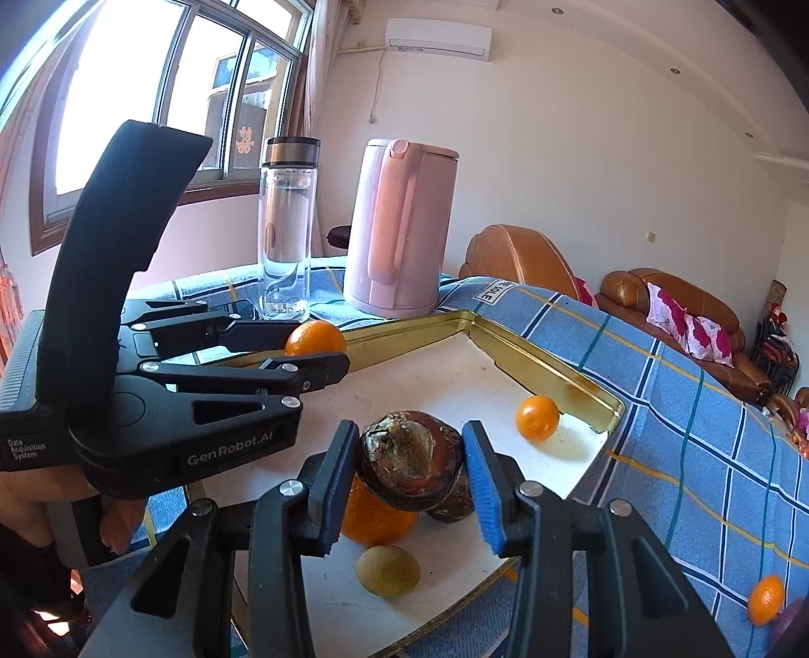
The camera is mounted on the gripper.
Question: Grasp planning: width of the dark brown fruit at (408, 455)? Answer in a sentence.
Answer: My estimate is 3.8 cm.

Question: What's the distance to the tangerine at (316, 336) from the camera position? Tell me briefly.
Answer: Approximately 17.1 cm.

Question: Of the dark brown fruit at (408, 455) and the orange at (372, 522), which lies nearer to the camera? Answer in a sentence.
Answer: The dark brown fruit is closest.

